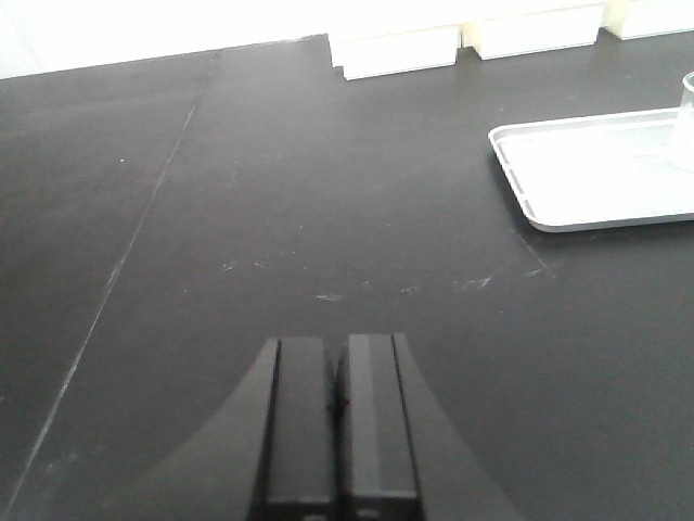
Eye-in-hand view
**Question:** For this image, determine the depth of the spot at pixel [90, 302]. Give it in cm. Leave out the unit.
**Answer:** 35.5

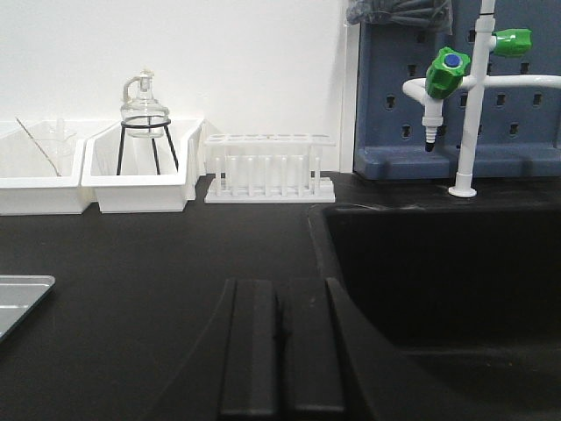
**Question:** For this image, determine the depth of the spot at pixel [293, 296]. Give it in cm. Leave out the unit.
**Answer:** 10.7

